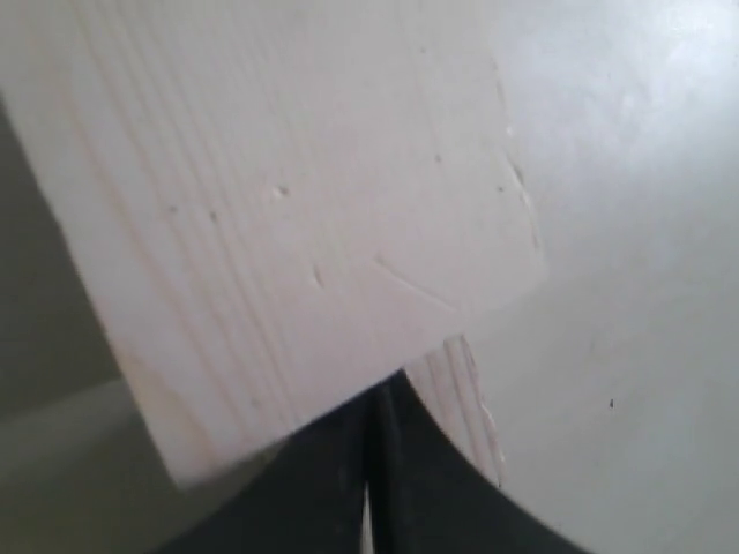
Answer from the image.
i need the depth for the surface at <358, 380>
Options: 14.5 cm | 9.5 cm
9.5 cm
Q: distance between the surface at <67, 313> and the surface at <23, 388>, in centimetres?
2.0 cm
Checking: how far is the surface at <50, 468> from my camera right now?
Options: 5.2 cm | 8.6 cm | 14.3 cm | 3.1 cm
14.3 cm
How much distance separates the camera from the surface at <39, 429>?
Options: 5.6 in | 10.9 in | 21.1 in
5.6 in
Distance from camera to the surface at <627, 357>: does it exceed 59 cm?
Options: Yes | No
No
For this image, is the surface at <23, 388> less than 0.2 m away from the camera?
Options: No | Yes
Yes
